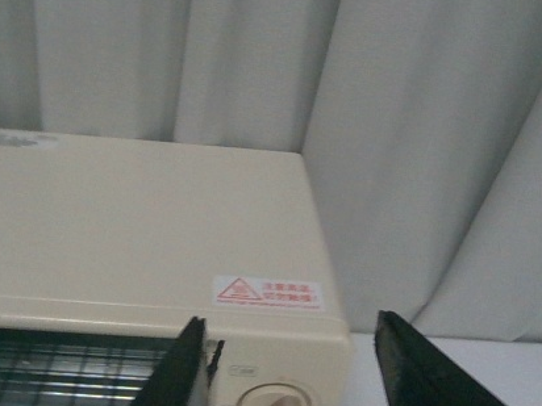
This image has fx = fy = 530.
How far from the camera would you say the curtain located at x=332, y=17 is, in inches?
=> approximately 14.6in
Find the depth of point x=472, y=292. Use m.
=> approximately 0.489m
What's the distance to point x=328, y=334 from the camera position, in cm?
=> approximately 24.4cm
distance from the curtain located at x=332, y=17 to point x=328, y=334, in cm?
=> approximately 22.9cm
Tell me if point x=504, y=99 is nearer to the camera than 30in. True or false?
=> true
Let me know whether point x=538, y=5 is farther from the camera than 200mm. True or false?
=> true
